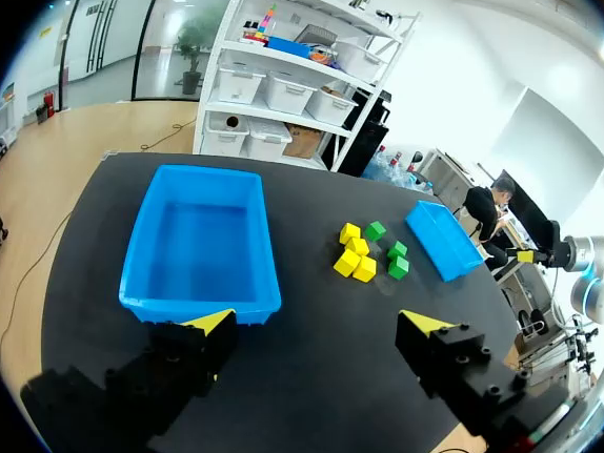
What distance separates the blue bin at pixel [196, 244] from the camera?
roughly 29.7 centimetres
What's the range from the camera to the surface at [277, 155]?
roughly 156.2 centimetres
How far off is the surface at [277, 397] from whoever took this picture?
roughly 19.5 centimetres
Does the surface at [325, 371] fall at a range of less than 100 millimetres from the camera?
nope
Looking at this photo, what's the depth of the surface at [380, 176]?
roughly 184.8 centimetres
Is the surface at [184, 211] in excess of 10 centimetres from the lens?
yep
